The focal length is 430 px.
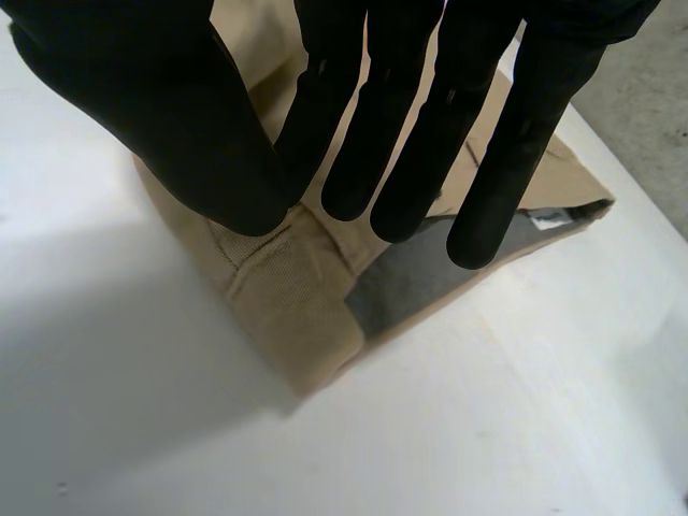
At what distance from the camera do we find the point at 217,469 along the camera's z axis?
0.447ft

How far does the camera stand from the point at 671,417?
26.3cm

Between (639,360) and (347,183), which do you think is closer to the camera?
(347,183)

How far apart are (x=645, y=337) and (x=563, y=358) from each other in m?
0.107

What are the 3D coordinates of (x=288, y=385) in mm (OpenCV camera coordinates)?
(-19, 49, 159)

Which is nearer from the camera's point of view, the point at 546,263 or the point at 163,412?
the point at 163,412

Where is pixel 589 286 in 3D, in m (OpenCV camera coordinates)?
(0.172, 0.022, 0.290)

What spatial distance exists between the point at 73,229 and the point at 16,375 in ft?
0.171

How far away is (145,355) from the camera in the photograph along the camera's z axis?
143 millimetres

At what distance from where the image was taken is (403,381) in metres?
0.184

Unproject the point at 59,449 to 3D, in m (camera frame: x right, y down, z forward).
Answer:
(-0.082, 0.057, 0.122)

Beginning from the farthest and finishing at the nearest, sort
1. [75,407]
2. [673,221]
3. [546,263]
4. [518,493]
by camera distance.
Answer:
[673,221]
[546,263]
[518,493]
[75,407]

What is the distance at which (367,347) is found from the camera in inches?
7.12

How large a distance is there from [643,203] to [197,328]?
1.913 ft

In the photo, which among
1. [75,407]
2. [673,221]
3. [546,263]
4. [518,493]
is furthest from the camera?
[673,221]

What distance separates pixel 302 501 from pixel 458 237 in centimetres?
10.3

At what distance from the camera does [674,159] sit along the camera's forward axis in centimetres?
56.0

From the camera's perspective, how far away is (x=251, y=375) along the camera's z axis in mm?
155

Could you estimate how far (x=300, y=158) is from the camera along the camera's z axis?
132 mm

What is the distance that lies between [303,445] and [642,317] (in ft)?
0.939

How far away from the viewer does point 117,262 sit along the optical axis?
0.503 feet

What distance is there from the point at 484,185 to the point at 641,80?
620mm

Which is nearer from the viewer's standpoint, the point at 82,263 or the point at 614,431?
the point at 82,263
